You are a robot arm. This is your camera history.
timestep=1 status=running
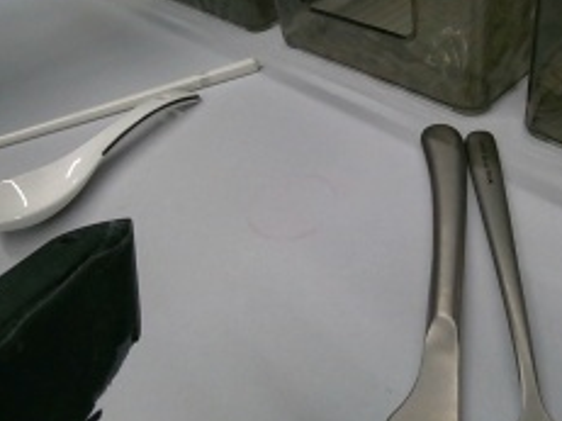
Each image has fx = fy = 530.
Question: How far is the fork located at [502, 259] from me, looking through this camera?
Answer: That's 7 inches.

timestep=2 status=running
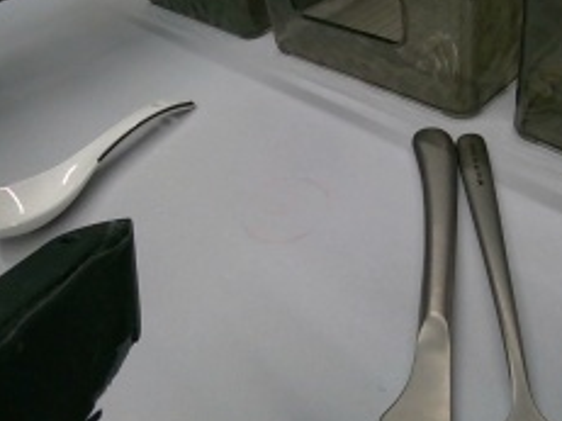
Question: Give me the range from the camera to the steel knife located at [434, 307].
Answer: Maybe 7 inches.

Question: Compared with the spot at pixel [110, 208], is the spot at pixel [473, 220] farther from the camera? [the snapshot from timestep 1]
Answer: No

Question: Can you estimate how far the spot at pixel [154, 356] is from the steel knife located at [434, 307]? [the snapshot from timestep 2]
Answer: I'd say 4 inches.

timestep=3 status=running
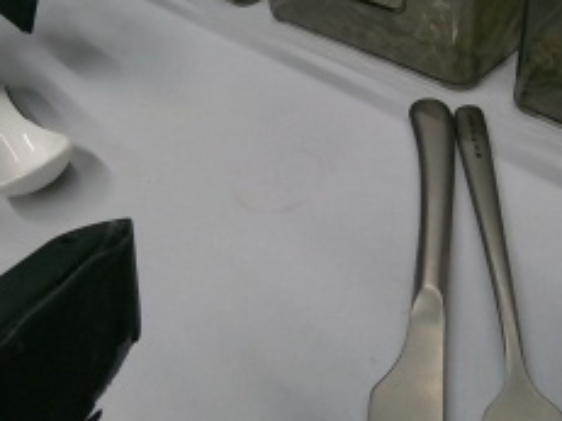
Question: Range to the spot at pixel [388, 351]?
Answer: I'd estimate 6 inches.

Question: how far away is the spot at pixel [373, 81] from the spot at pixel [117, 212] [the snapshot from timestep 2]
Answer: Estimated: 6 inches.

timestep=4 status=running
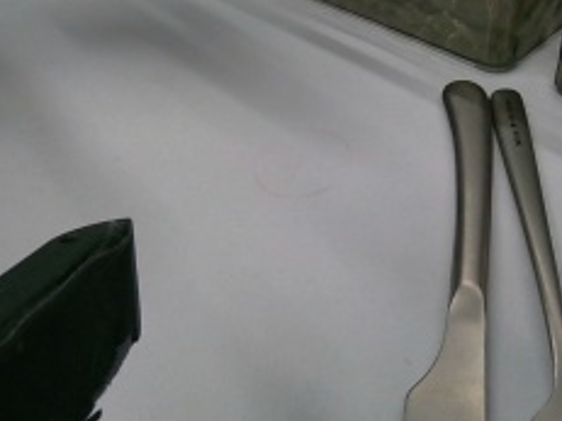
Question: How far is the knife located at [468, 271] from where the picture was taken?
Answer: It's about 6 inches away.

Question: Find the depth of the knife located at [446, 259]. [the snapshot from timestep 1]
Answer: It's about 7 inches away.

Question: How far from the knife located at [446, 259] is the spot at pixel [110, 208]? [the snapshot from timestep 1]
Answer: They're about 6 inches apart.

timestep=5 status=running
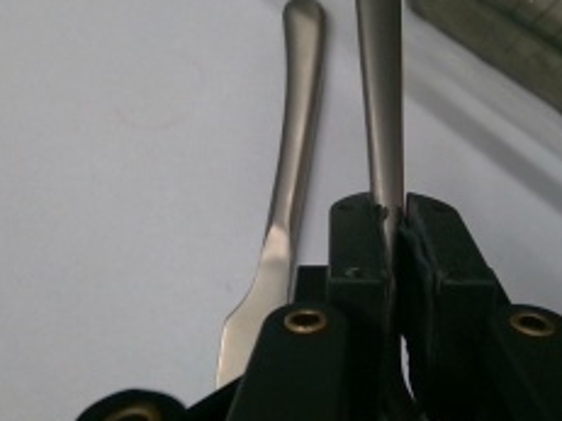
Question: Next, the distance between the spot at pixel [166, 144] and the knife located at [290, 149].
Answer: ~2 inches

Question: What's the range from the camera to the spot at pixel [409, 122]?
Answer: Around 8 inches.

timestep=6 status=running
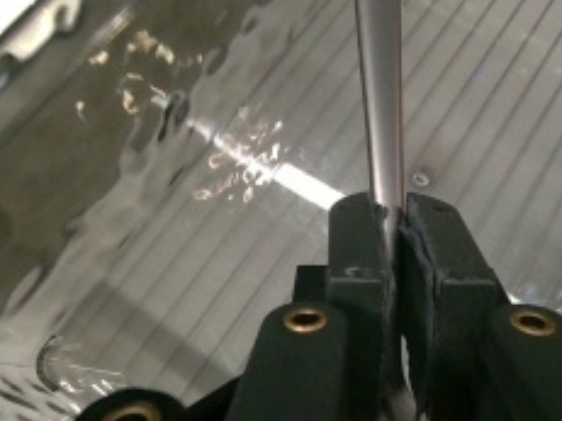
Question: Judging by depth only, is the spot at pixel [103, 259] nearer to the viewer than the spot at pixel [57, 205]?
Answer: No

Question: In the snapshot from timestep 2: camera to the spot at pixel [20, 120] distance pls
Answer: Its depth is about 14 inches.

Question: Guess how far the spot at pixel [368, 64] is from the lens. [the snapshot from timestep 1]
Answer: Maybe 11 inches.

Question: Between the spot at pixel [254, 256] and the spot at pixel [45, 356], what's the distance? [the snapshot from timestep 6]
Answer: Roughly 3 inches.

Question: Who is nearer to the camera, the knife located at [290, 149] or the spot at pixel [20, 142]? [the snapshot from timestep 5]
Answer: That would be the knife located at [290, 149].

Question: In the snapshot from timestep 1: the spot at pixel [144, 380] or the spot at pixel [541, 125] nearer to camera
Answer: That's the spot at pixel [144, 380].

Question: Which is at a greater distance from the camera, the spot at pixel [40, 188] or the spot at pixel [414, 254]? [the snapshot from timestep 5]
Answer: The spot at pixel [40, 188], it's more distant.

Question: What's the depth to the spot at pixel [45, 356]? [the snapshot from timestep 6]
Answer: It's 7 inches away.

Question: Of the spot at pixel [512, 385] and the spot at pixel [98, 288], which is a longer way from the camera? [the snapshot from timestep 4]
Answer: The spot at pixel [512, 385], I'd say.

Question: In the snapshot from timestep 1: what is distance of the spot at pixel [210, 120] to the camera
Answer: Around 11 inches.

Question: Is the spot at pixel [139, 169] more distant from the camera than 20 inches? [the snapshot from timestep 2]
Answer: No

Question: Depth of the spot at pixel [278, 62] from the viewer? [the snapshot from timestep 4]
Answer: 10 inches.

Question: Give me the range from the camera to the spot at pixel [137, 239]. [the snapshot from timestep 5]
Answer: Its depth is about 8 inches.

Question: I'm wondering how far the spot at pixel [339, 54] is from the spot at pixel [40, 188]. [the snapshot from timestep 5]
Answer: Around 5 inches, point to point.

